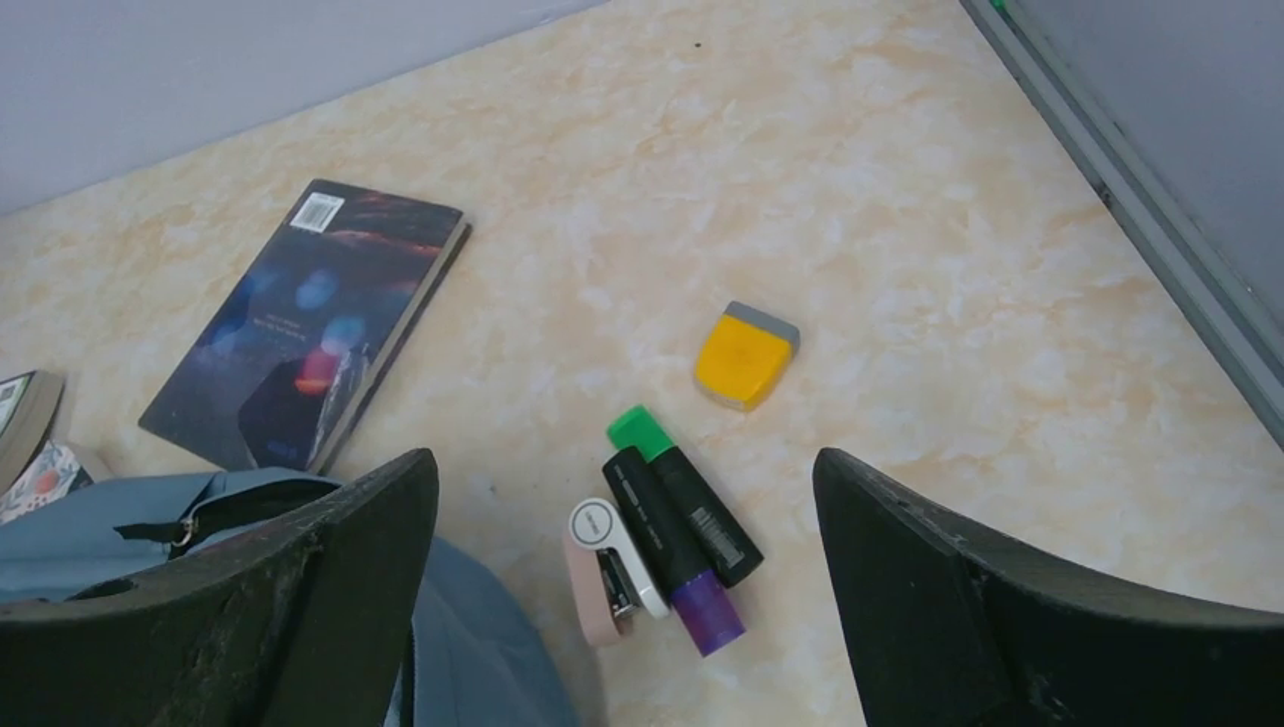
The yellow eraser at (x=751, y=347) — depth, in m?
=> 0.354 meters
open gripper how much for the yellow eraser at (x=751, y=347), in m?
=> 0.044 meters
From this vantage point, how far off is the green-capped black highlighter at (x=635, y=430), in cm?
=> 35.4 centimeters
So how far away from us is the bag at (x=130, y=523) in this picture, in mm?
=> 335 millimeters
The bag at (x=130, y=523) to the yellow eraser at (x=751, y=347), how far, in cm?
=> 33.7 centimeters
